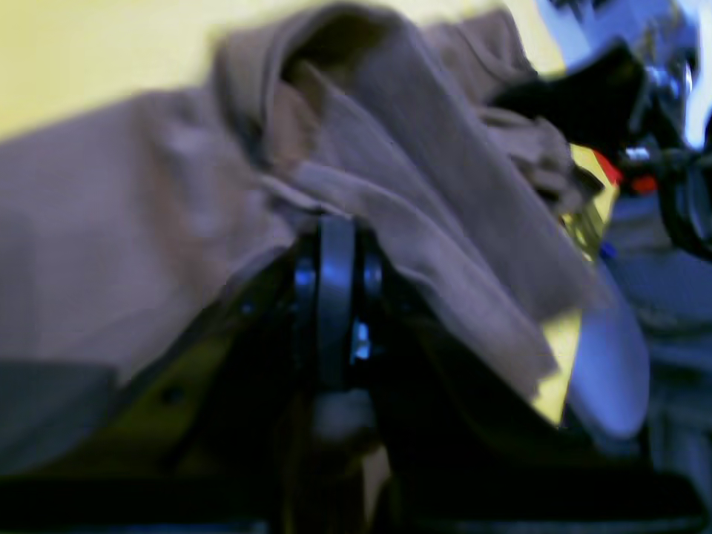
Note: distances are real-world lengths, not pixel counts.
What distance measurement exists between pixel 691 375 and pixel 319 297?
1415 millimetres

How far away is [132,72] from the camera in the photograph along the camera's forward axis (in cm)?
12.5

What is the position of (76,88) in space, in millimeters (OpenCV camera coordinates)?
(-82, -52, 113)

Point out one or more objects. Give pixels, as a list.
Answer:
- T-shirt (70, 245)

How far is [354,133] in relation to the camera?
0.158 metres

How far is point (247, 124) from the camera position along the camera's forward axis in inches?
5.31

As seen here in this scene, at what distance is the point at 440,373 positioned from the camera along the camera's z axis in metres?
0.069

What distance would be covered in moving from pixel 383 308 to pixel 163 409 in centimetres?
4.8

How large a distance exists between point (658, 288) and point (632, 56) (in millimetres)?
1074

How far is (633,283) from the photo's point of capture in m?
1.145

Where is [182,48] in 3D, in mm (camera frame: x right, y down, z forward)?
(-62, -78, 140)

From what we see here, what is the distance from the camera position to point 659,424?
1.213 metres

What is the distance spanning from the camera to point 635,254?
110.3 cm

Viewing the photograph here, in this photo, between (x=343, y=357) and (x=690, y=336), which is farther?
(x=690, y=336)

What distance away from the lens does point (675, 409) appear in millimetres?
1182

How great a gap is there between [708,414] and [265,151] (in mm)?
1459

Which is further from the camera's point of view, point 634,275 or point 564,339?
point 634,275

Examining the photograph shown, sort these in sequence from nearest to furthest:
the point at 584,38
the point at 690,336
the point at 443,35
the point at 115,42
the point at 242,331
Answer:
the point at 242,331, the point at 115,42, the point at 443,35, the point at 584,38, the point at 690,336
